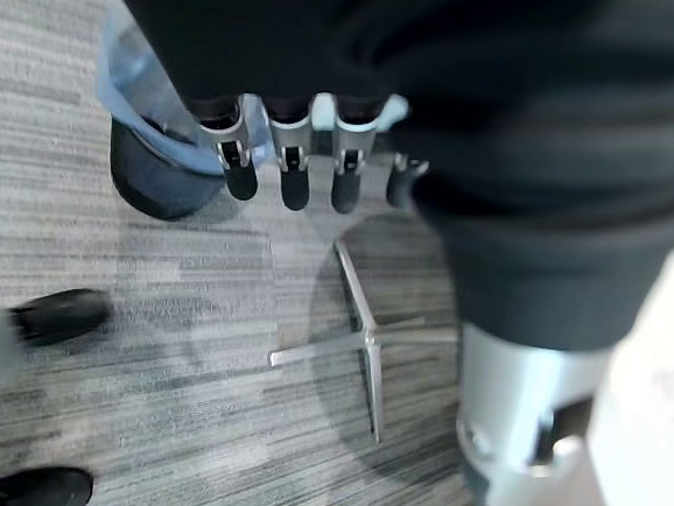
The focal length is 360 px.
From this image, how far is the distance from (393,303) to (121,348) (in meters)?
0.56

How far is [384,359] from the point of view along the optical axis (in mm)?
827

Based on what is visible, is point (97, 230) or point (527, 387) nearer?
point (527, 387)

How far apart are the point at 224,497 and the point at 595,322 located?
0.71 metres

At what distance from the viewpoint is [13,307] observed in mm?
518

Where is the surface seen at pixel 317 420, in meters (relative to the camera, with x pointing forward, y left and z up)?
(0.714, 0.038, -0.331)

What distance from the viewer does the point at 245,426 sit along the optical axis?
64.2 cm

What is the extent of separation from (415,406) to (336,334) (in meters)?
0.28

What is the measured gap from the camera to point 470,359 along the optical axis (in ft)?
0.23

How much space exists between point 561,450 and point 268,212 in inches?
27.76

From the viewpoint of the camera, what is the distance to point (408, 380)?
860 millimetres

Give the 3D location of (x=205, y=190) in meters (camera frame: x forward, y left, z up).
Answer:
(0.597, 0.211, 0.100)

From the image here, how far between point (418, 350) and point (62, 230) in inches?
29.56

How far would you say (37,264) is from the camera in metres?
0.54

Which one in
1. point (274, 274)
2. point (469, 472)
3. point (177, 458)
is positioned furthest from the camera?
point (274, 274)

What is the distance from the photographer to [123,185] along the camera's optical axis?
614 millimetres

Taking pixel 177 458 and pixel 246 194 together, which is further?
pixel 177 458

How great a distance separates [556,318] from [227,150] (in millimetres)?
135

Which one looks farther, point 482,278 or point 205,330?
point 205,330

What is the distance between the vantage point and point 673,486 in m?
0.21

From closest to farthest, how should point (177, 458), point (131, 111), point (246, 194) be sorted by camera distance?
1. point (246, 194)
2. point (131, 111)
3. point (177, 458)

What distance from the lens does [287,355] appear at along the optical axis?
70.3 centimetres

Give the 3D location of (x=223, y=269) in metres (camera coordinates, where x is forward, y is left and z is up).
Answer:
(0.672, 0.207, -0.032)
